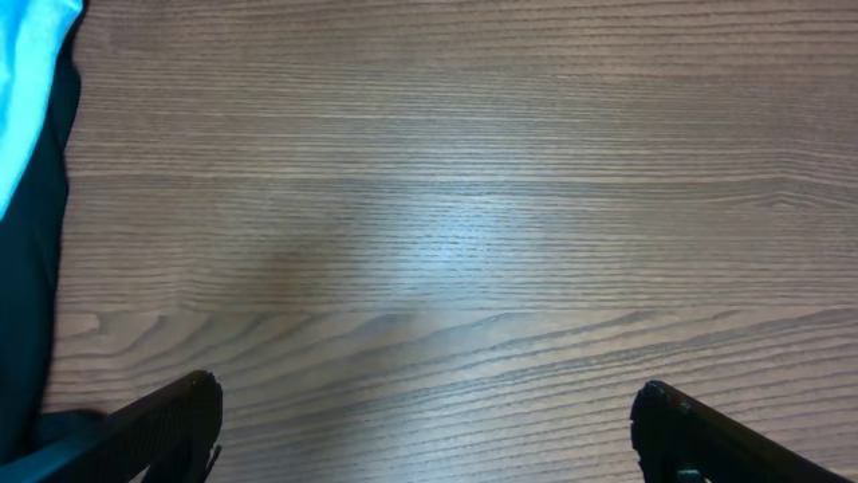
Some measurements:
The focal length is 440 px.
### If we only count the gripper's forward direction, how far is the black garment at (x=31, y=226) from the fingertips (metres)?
0.166 m

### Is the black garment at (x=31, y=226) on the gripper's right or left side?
left

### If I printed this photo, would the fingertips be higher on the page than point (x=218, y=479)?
yes

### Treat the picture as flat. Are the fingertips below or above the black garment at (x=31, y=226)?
below

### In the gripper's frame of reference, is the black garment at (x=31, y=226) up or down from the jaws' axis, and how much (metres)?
0.033 m down

